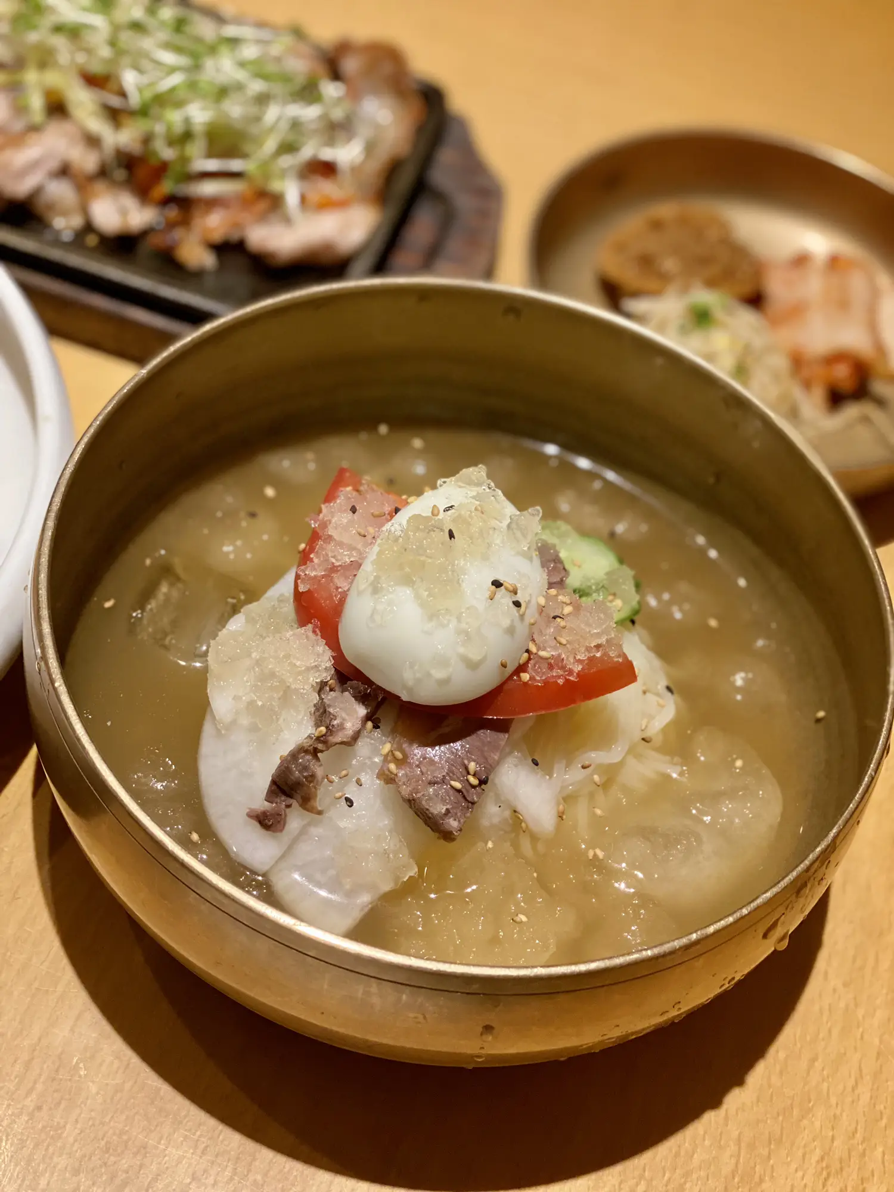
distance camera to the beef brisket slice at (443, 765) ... 32 centimeters.
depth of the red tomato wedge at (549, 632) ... 33 centimeters.
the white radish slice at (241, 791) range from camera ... 33 centimeters.
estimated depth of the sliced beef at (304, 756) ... 32 centimeters.
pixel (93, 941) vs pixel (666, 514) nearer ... Pixel (93, 941).
